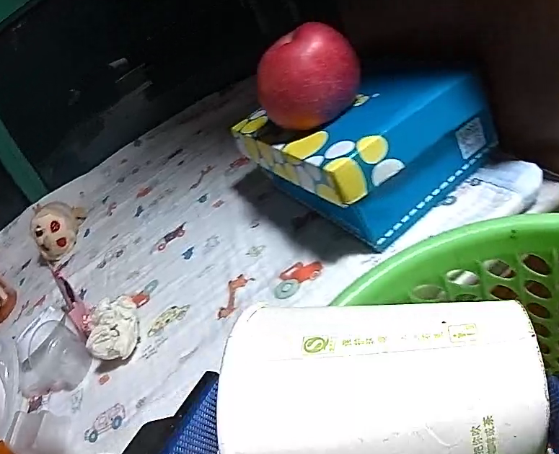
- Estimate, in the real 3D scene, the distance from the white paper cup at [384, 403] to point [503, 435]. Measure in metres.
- approx. 0.032 m
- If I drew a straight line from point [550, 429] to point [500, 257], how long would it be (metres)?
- approx. 0.164 m
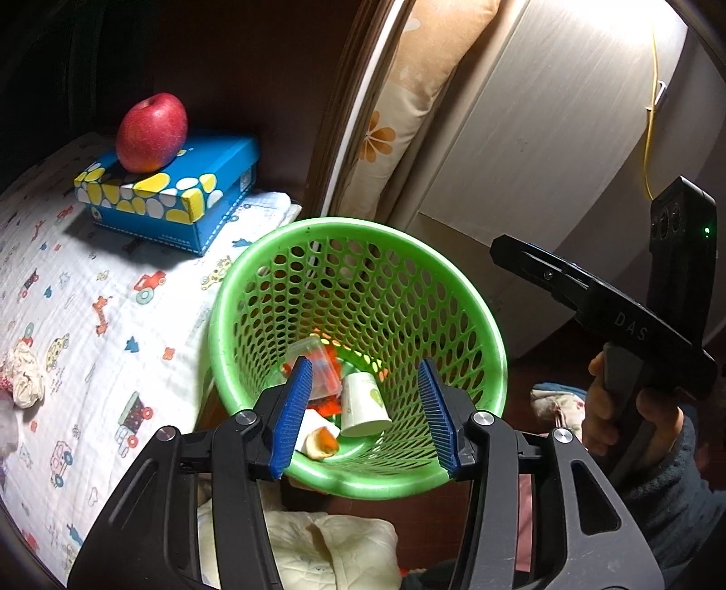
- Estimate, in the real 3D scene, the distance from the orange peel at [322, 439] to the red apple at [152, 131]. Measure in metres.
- approx. 0.408 m
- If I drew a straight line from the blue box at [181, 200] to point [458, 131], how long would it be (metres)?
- approx. 0.497 m
